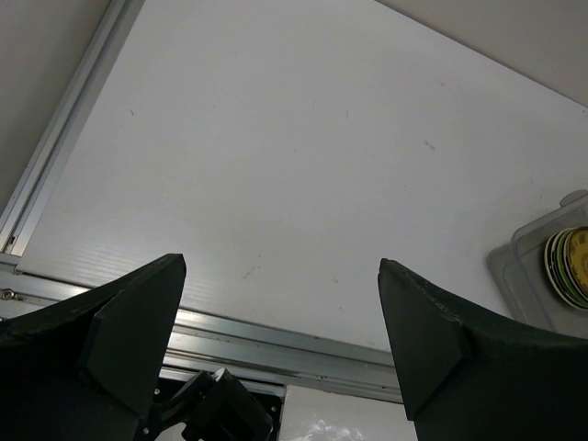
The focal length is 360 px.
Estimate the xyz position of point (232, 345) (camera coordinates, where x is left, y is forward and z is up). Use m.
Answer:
(0.079, 0.463, -0.157)

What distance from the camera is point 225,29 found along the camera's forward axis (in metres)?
0.603

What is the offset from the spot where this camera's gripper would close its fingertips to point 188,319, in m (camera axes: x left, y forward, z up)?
(0.126, 0.303, -0.103)

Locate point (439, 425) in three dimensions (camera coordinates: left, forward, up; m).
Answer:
(-0.036, 0.088, -0.050)

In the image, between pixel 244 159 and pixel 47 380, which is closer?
pixel 47 380

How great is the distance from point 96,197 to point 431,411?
0.471 metres

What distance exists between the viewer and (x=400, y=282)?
0.118 metres

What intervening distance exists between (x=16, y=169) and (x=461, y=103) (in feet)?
2.573

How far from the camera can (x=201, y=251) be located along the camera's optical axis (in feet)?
1.575

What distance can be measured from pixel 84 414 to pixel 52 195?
0.446 meters

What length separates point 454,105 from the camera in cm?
74.2

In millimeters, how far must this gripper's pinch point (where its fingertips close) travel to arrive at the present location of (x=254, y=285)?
351

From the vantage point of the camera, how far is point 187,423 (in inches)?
11.11

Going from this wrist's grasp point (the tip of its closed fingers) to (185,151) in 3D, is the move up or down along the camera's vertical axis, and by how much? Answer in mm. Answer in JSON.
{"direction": "up", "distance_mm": 120}

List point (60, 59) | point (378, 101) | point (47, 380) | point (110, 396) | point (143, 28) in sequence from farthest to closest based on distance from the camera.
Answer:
point (378, 101) → point (143, 28) → point (60, 59) → point (110, 396) → point (47, 380)

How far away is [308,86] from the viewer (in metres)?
0.625

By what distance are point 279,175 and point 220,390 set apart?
0.330m

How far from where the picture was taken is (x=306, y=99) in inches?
24.20

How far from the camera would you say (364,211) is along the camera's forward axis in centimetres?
58.5

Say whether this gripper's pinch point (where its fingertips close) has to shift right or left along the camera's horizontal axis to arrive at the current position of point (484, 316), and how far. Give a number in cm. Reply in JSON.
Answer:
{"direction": "right", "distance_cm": 5.2}

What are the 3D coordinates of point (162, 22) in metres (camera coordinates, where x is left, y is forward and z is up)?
(0.209, 0.566, 0.319)

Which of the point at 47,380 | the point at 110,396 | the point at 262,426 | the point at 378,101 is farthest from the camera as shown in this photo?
the point at 378,101

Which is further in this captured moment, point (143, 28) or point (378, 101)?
point (378, 101)

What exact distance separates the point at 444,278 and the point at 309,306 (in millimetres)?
248

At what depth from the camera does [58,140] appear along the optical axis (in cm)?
47.1

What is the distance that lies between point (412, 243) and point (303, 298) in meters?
0.217

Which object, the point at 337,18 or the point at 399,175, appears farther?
the point at 337,18
